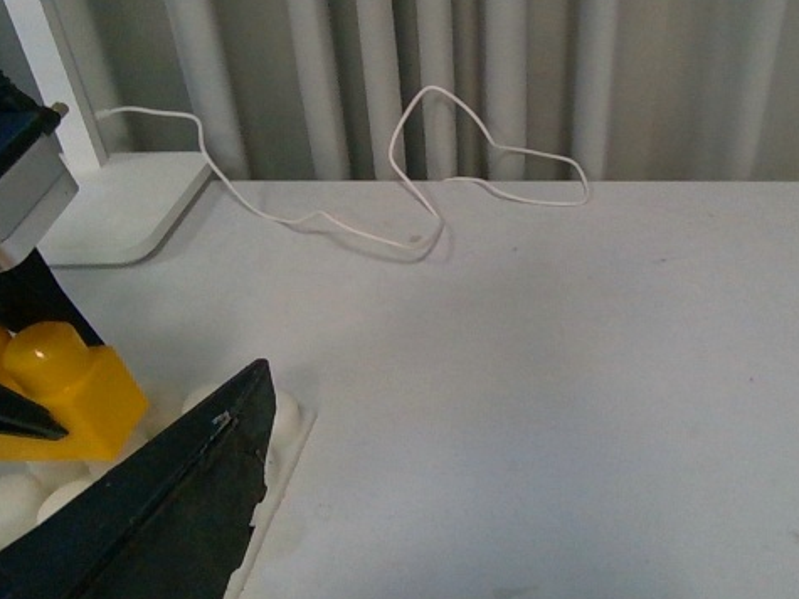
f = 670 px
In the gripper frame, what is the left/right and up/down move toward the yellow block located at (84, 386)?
left 15.8 cm / down 10.9 cm
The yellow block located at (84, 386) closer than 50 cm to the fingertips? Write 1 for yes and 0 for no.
1
